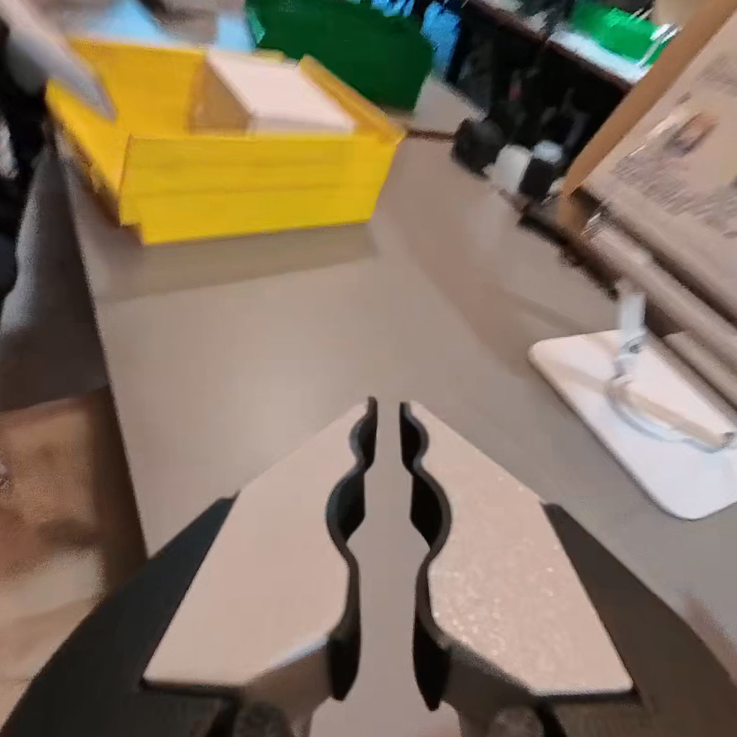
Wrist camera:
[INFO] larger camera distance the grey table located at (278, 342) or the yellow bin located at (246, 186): the yellow bin
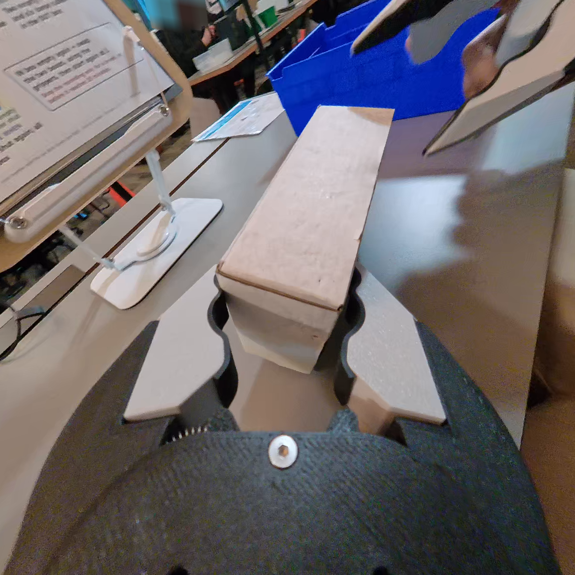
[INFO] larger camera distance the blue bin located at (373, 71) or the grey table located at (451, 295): the blue bin
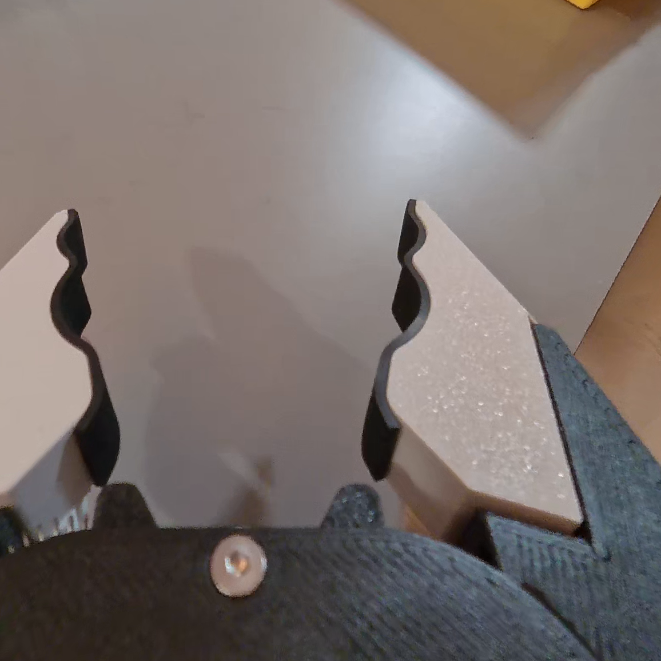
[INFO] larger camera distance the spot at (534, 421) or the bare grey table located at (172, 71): the bare grey table located at (172, 71)
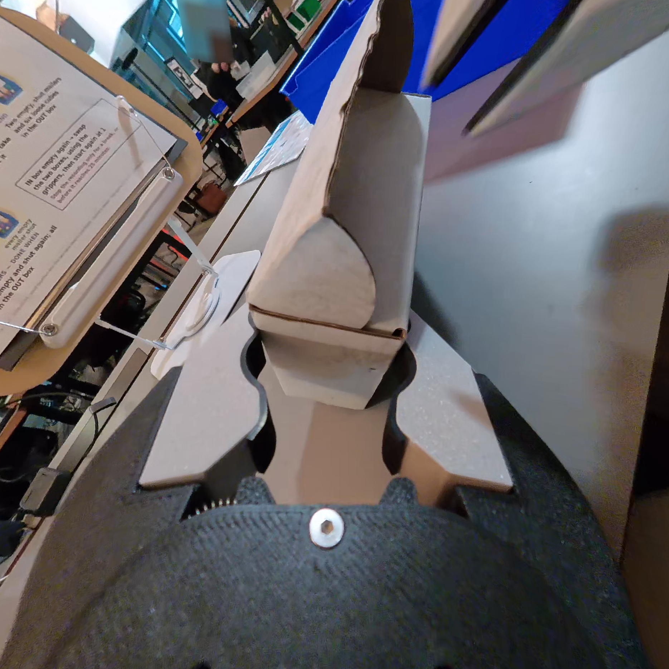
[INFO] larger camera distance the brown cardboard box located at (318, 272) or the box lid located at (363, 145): the box lid
